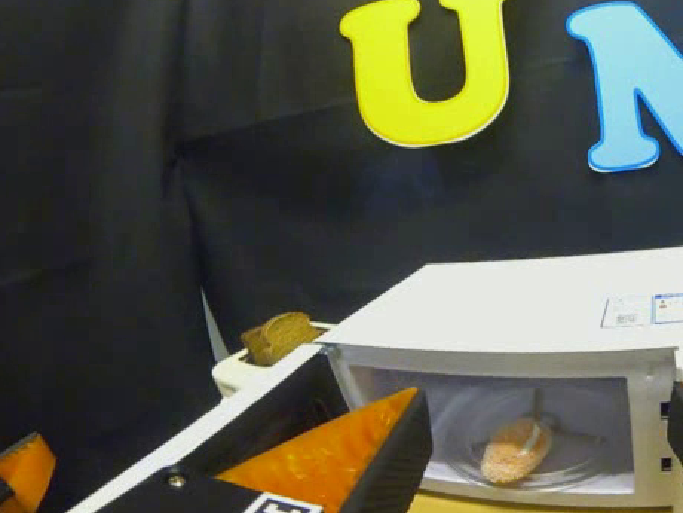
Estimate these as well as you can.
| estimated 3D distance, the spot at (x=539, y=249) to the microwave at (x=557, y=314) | 358 millimeters. |
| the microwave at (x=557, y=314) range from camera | 376 millimeters. |
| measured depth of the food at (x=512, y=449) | 424 millimeters. |
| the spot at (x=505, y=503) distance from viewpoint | 422 millimeters. |
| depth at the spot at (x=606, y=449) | 381 millimeters. |
